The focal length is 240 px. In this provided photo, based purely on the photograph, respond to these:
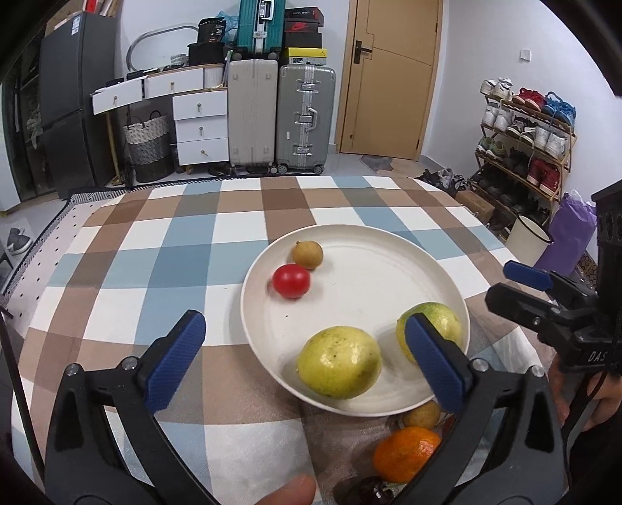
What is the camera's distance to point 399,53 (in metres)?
1.76

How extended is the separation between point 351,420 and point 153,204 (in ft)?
1.43

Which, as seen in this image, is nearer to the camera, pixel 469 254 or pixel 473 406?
pixel 473 406

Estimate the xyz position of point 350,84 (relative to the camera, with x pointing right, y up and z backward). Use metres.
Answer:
(0.445, 1.569, -1.949)

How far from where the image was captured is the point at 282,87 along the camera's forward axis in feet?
4.49

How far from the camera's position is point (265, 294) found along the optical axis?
232 mm

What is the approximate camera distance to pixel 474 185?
151.2 centimetres

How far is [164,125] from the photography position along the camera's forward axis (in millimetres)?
1474

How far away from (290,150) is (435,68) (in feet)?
6.91

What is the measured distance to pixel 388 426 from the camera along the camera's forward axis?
0.14m

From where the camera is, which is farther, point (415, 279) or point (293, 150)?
point (293, 150)

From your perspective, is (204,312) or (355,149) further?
(355,149)

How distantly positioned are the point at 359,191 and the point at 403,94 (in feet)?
7.98

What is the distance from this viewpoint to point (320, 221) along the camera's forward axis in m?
0.36

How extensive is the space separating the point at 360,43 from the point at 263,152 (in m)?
1.54

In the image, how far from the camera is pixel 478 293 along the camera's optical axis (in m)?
0.26

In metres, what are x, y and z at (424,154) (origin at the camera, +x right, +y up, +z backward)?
(1.541, 1.159, -2.658)
